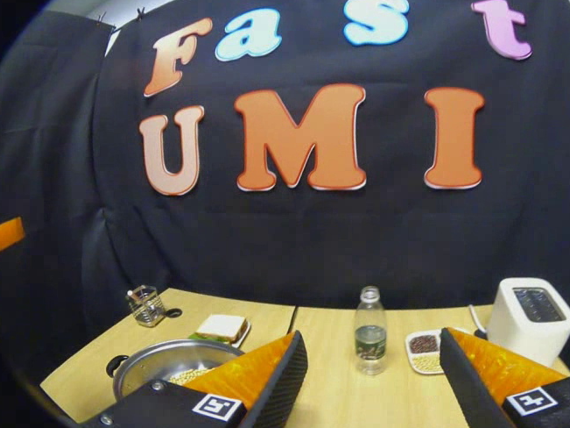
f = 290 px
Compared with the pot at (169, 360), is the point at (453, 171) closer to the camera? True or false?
False
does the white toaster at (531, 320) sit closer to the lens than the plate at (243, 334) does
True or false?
True
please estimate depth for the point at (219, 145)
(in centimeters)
78.9 cm
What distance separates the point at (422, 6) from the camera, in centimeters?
52.8 cm
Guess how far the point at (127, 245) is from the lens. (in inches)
38.2 in
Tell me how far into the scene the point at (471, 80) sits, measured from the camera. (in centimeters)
54.1 cm
